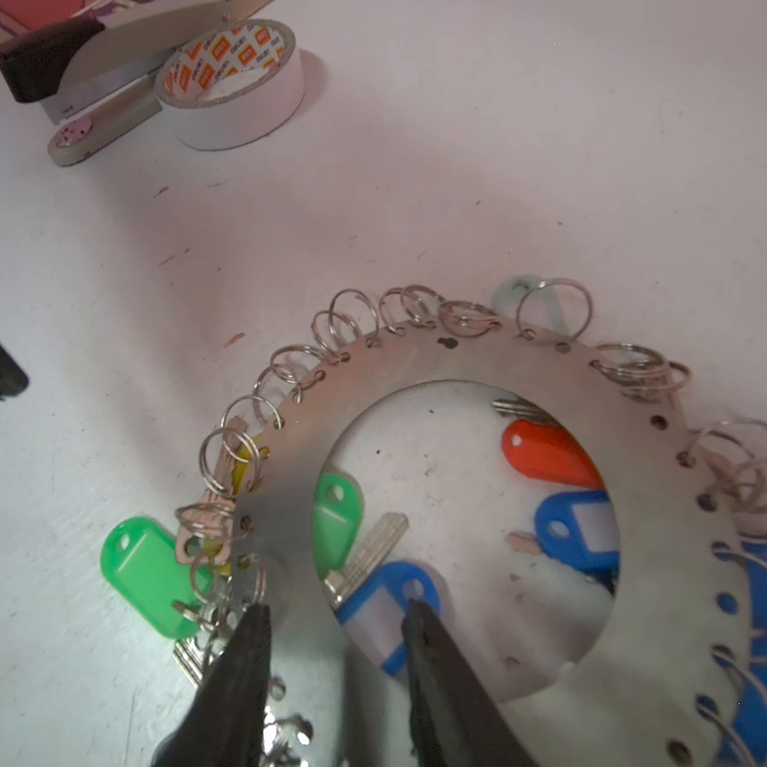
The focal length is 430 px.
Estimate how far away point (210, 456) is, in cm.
16.5
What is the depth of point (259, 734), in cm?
8.1
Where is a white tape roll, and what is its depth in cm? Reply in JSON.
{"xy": [238, 68], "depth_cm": 29.8}
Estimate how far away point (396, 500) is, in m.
0.14
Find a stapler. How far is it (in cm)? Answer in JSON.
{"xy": [89, 57], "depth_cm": 26.3}
